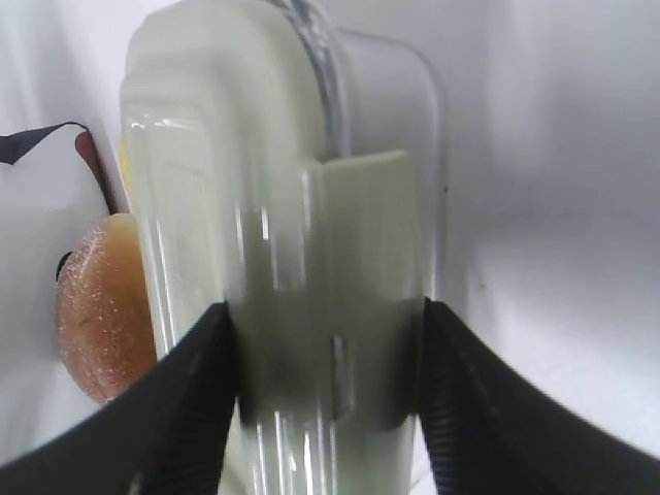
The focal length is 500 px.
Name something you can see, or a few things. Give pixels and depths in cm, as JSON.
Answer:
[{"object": "lunch box", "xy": [269, 206], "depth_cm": 9.3}]

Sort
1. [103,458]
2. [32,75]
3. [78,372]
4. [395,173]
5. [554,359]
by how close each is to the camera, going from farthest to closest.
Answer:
[32,75] → [78,372] → [554,359] → [395,173] → [103,458]

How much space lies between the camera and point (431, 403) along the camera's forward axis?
10.1cm

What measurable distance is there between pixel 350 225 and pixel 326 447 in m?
0.045

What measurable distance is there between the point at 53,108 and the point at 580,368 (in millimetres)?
372

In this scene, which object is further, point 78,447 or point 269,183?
point 269,183

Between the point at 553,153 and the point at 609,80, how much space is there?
0.019 meters

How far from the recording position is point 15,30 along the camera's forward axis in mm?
381

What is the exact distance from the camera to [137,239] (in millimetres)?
262

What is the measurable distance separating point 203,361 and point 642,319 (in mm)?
93

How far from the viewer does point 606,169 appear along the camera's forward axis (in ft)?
0.356

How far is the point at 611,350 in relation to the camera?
0.386 ft

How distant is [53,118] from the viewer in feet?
1.209

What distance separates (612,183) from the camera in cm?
10.8

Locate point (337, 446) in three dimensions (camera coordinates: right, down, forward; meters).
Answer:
(0.001, 0.043, 0.100)

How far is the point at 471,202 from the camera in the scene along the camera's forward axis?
5.31 inches

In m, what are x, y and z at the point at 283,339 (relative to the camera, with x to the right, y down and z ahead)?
(-0.010, 0.022, 0.098)

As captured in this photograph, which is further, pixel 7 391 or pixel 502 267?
pixel 7 391
